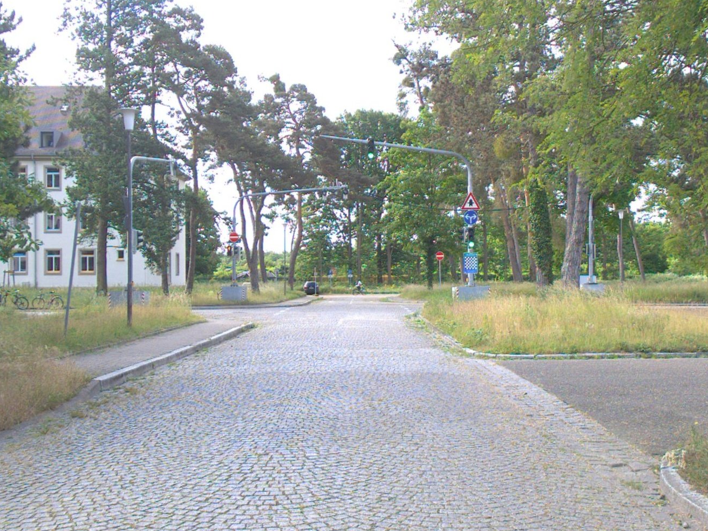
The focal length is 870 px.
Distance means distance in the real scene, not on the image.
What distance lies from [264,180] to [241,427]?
4789 centimetres

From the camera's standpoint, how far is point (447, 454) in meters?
7.56

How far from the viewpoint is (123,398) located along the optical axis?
1182 centimetres

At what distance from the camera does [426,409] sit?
10248 millimetres

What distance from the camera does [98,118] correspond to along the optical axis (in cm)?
5114

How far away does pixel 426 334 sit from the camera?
25674 mm

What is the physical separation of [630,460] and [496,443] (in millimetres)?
1268

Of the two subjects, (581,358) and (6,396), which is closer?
(6,396)

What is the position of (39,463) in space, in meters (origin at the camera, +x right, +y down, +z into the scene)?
(-2.79, 1.68, 7.80)

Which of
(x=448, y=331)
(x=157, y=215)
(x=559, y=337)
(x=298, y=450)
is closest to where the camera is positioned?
(x=298, y=450)

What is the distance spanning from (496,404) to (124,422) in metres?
4.44

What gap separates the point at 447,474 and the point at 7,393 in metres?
5.90

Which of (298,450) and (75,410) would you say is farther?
(75,410)

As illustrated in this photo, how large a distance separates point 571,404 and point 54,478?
20.7 ft

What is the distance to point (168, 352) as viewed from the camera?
18.0 metres

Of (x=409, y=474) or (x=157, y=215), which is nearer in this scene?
(x=409, y=474)

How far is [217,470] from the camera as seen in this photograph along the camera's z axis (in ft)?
23.5

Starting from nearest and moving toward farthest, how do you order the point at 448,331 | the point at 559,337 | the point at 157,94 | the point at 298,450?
the point at 298,450 < the point at 559,337 < the point at 448,331 < the point at 157,94

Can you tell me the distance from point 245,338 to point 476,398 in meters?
14.2

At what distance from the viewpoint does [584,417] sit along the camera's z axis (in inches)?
390

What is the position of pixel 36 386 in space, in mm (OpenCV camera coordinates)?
(-3895, 1417, 10804)

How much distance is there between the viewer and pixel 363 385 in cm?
1239

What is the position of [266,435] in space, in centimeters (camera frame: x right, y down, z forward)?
(-84, 157, 845)
